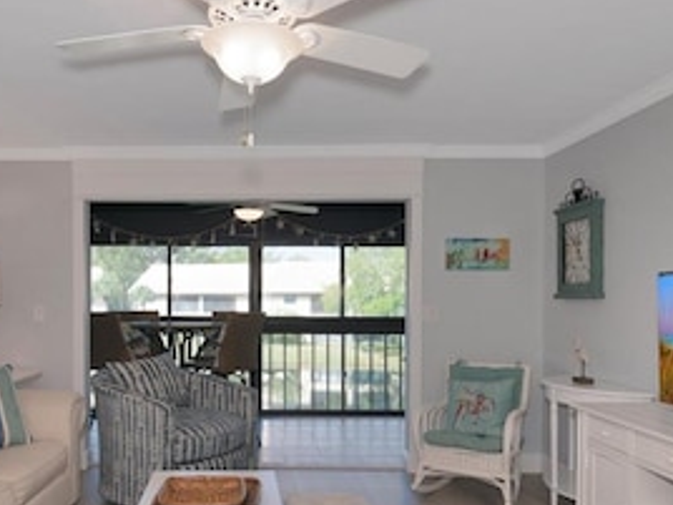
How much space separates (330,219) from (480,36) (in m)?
4.33

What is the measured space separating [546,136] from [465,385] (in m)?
1.76

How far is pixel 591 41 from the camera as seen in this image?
3.09m

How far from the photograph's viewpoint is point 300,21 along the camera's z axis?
2059 mm

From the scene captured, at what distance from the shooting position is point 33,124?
13.3ft

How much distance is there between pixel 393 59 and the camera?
2.19m

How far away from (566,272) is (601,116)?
1020mm

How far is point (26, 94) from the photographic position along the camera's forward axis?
136 inches

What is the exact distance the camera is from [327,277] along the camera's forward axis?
24.7ft

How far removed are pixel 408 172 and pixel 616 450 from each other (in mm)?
2436

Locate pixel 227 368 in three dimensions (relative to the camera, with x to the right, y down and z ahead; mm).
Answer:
(-1042, 1081, 6182)

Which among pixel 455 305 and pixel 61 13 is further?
pixel 455 305

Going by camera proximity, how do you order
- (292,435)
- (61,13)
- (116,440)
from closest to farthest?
1. (61,13)
2. (116,440)
3. (292,435)

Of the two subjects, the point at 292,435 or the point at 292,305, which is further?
the point at 292,305

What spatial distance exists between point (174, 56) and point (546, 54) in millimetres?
1658

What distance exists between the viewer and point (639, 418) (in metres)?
3.17

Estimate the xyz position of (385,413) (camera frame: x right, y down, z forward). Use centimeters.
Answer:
(49, 178, 752)

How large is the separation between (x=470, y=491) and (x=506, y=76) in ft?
8.63

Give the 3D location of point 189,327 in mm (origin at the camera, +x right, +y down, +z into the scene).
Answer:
(-1590, 808, 7036)

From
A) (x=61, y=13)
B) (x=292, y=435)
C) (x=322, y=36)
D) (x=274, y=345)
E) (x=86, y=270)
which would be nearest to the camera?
(x=322, y=36)

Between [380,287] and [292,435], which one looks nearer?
[292,435]

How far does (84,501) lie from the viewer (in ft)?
13.3

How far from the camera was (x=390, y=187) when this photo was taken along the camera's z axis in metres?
4.97
